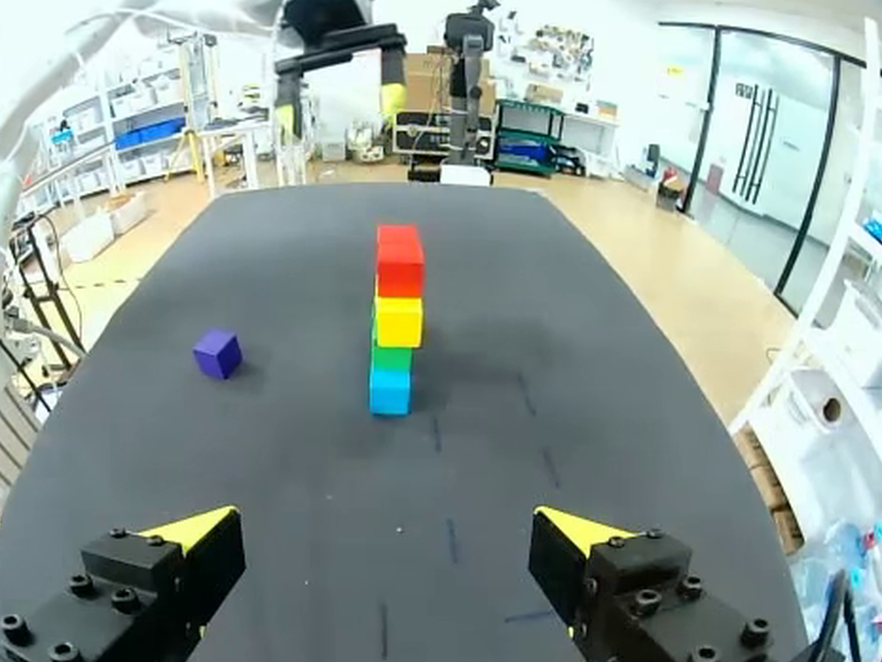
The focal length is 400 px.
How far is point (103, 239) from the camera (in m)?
2.38
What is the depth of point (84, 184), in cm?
353.9
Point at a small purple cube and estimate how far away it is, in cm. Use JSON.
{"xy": [219, 349], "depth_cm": 31.9}
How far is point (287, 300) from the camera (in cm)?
42.8
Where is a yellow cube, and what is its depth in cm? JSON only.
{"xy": [399, 315], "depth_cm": 26.6}
